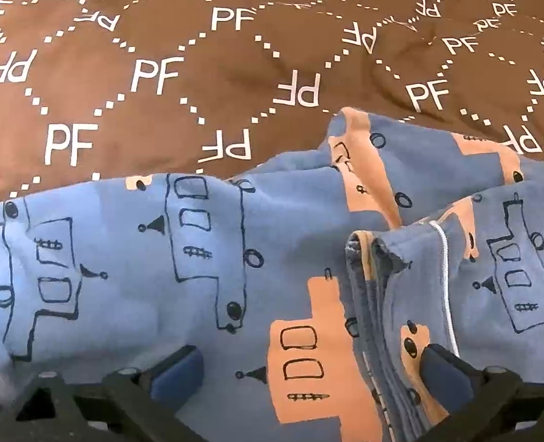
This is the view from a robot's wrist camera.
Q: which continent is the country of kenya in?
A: kenya is in africa.
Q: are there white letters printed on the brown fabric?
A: yes, the brown fabric has white letters on it.
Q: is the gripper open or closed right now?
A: the gripper is open, with its two fingers spread apart.
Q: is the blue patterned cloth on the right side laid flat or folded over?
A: it's folded over on itself.
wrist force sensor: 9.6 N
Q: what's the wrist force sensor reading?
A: 9.6 N
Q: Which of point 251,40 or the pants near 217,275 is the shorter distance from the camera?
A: That would be the pants near 217,275.
